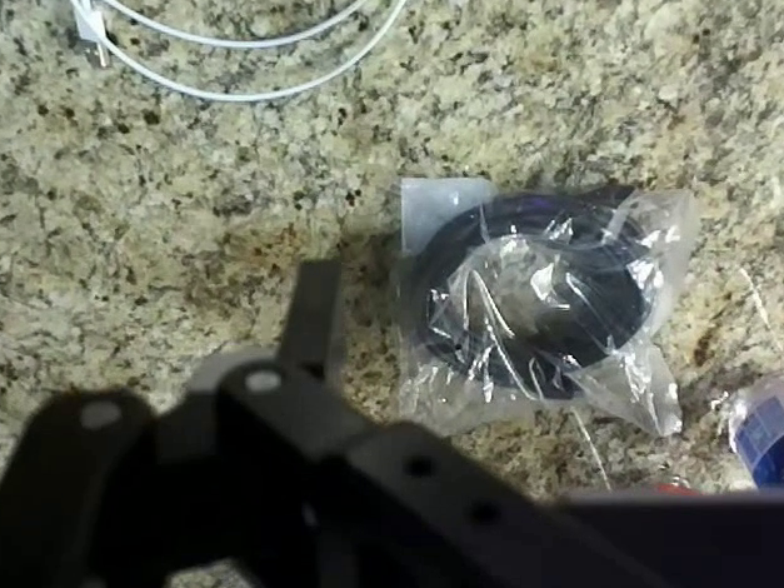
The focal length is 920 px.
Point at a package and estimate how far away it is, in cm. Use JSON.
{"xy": [540, 272], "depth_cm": 51.1}
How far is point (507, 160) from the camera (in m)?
0.477
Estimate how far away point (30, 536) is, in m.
0.089
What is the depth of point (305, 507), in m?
0.099
